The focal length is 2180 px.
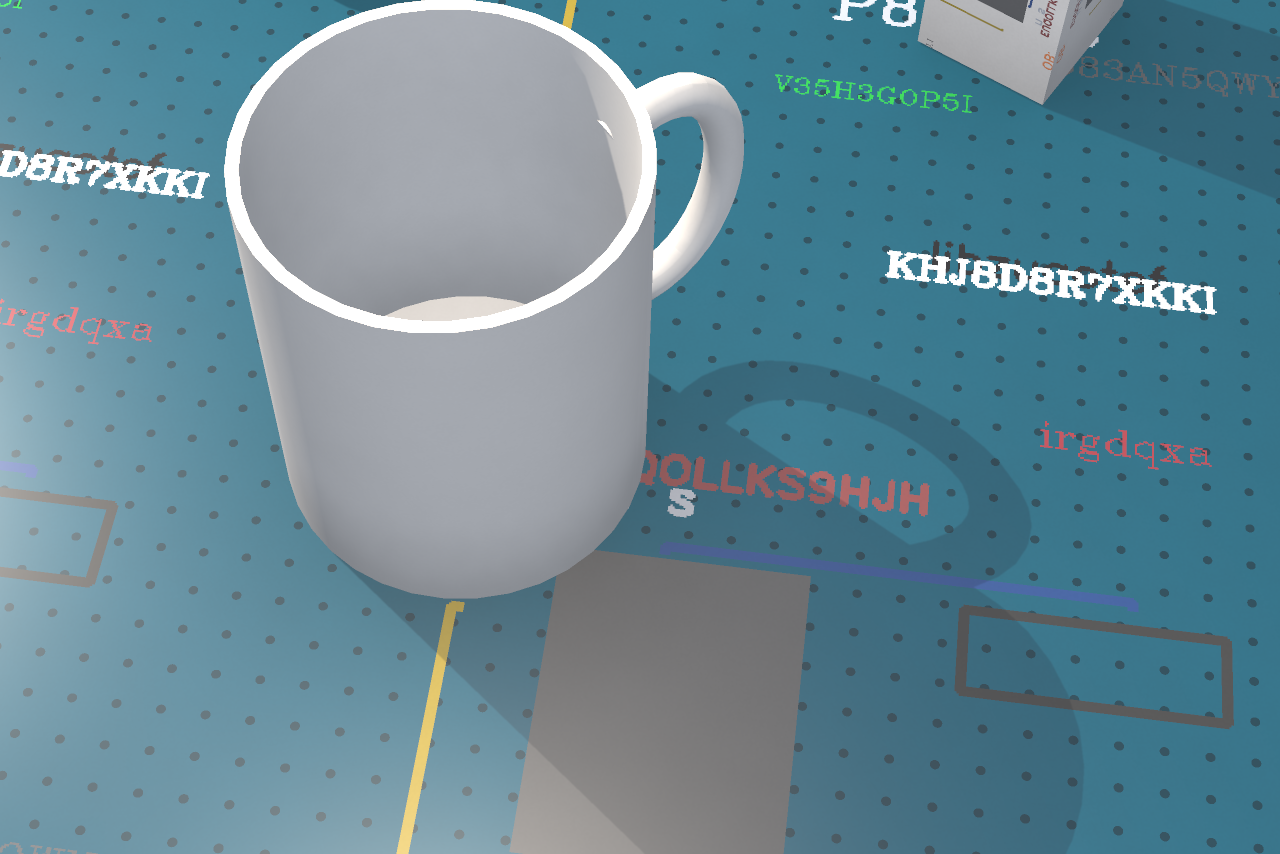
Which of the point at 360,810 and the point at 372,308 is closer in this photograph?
the point at 360,810

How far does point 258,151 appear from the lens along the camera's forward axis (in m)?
0.474

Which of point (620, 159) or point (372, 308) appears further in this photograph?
point (372, 308)

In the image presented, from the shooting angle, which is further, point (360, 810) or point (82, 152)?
point (82, 152)

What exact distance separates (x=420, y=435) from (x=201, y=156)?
0.171 metres

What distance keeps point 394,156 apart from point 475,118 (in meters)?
0.022

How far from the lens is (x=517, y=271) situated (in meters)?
0.559

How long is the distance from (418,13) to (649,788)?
0.183 m

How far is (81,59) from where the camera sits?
61.8 centimetres

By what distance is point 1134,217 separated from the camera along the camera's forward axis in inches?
23.41

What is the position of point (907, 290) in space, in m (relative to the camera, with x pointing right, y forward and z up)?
(0.071, 0.580, 0.036)

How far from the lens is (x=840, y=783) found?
503 mm

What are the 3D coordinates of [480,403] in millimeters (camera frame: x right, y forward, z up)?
(-33, 457, 5)

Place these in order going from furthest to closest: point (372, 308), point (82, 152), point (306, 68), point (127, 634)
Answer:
point (82, 152)
point (372, 308)
point (127, 634)
point (306, 68)

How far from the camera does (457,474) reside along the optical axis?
18.86 inches

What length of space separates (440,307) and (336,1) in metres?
0.117

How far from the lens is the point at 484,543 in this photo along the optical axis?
506 mm

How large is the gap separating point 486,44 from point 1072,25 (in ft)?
0.617

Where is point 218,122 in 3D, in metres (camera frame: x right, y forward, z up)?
(-0.117, 0.607, 0.085)

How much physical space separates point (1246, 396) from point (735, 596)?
0.146 metres

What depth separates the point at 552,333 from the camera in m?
0.446

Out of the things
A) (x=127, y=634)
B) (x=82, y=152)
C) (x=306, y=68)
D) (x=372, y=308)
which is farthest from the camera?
(x=82, y=152)

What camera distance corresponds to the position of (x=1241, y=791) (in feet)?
1.653
